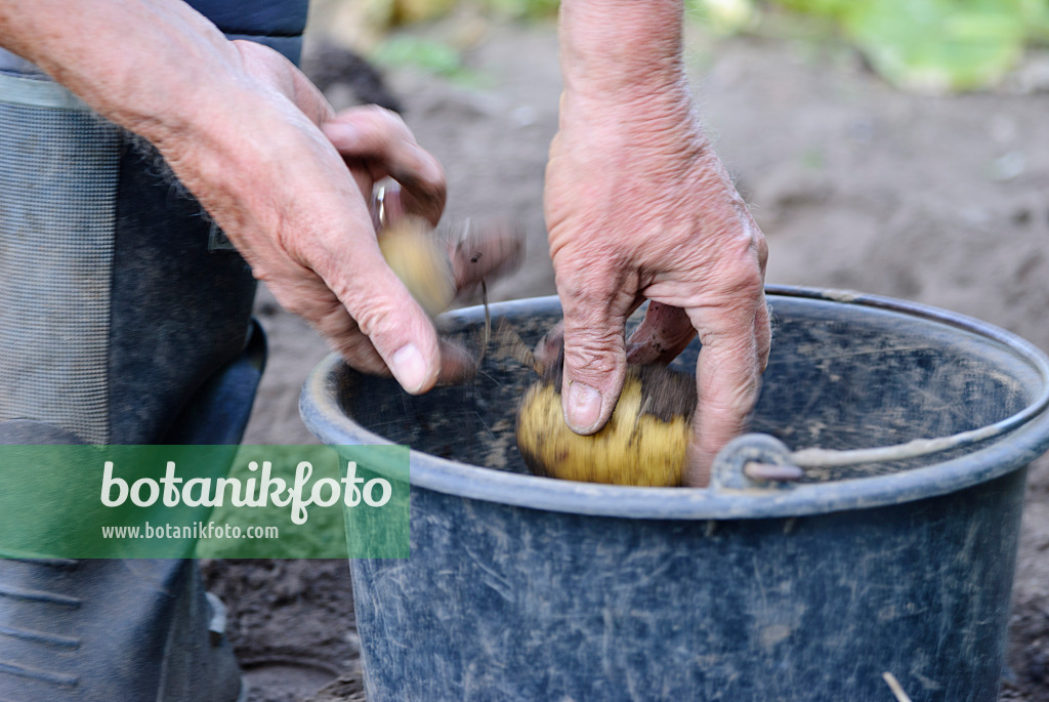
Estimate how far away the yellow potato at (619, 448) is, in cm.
184.8
